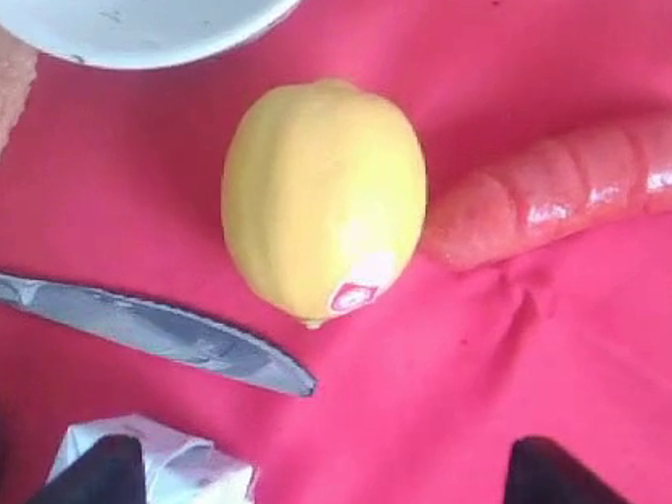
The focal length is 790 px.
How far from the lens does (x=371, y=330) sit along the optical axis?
24.4 centimetres

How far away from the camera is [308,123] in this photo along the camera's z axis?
7.95 inches

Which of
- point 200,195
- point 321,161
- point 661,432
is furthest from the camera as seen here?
point 200,195

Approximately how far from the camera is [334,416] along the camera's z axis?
243 mm

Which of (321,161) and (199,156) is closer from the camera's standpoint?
(321,161)

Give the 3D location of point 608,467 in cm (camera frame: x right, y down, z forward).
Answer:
(7.9, 6.3, 23.1)

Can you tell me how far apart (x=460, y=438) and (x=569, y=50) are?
122 millimetres

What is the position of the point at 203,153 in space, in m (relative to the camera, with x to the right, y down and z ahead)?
(-0.043, -0.032, 0.259)

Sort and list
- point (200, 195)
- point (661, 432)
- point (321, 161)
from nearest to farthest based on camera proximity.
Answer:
point (321, 161), point (661, 432), point (200, 195)

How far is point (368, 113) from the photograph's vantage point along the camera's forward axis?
207 mm

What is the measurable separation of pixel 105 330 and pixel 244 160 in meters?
0.085

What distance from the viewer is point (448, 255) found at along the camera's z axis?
226 millimetres

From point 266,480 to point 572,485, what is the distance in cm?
15.9

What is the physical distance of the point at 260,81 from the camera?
259 millimetres

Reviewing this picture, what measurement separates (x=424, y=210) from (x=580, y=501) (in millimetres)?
130

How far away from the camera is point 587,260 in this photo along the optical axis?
237mm

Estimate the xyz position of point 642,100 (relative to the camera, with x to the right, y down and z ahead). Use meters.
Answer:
(0.091, -0.045, 0.240)

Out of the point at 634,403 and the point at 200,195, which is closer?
the point at 634,403

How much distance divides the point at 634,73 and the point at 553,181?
0.051 meters

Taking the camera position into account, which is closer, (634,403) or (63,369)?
(634,403)

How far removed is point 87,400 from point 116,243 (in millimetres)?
52

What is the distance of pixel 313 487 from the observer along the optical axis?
0.242 m

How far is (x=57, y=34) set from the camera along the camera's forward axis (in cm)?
22.1
